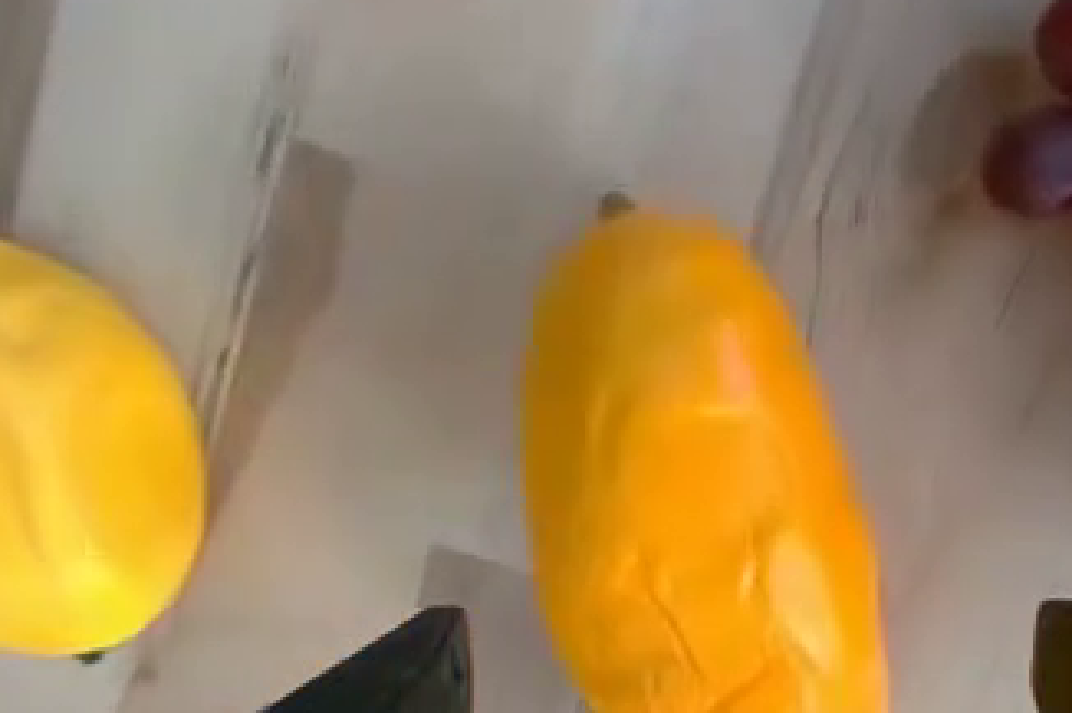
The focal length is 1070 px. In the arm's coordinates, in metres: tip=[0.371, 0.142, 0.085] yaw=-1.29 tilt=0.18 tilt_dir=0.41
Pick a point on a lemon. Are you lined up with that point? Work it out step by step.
Lemon: at (4, 438)
Where the gripper would land: (744, 558)
Offset right in the picture ≈ -0.108 m
Offset up in the picture ≈ 0.014 m
Picture right, in the arm's axes = (cos(yaw), sin(yaw)) = (cos(-1.29), sin(-1.29)) = (0.277, -0.961)
Picture up, in the arm's axes = (-sin(yaw), cos(yaw)) = (0.961, 0.277)
Move = offset right * picture right + offset up * picture up = -0.108 * (0.277, -0.961) + 0.014 * (0.961, 0.277) = (-0.016, 0.108) m
Target = tip + move = (0.371, 0.142) + (-0.016, 0.108) = (0.355, 0.250) m
Length of the move = sqrt((-0.016)^2 + 0.108^2) = 0.109 m
Lined up (within 0.02 m)? 0.109 >= 0.02, so no
